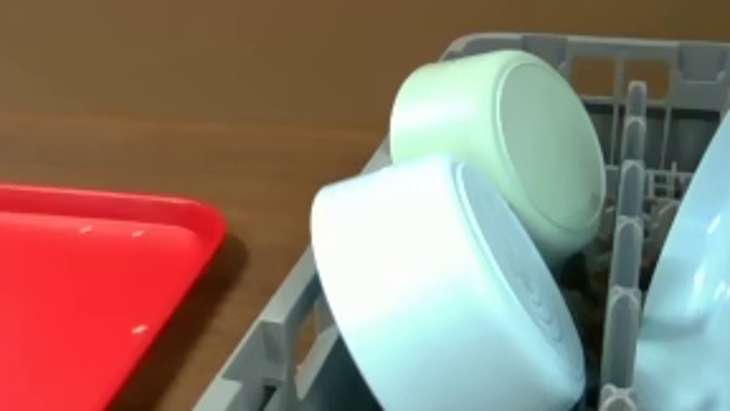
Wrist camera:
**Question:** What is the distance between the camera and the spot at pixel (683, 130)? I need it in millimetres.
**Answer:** 507 mm

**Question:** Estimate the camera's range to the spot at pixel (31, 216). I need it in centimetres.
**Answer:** 54.5 cm

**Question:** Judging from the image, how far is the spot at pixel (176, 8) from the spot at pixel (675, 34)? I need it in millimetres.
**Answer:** 376 mm

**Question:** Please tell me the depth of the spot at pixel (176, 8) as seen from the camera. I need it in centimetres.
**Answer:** 64.2 cm

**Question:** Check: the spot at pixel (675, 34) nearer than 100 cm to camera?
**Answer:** Yes

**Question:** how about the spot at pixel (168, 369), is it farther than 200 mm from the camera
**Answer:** Yes

